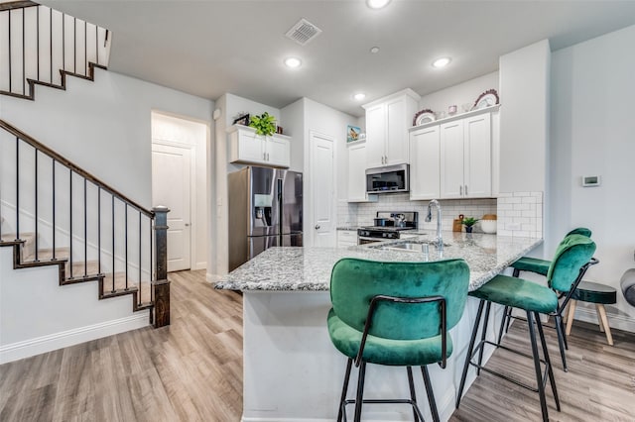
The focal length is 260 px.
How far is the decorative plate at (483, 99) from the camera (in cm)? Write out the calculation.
Opposite edges: (472, 106), (499, 101)
True size ≈ 32.3 cm
Apparent size = √((499 − 472)² + (106 − 101)²) = 27 px
Distance = focal length × true size / apparent size = 260 × 32.3 / 27 = 311.0 cm
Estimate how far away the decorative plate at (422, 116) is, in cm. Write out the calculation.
Opposite edges: (412, 121), (435, 114)
True size ≈ 34.1 cm
Apparent size = √((435 − 412)² + (121 − 114)²) = 24 px
Distance = focal length × true size / apparent size = 260 × 34.1 / 24 = 369.4 cm
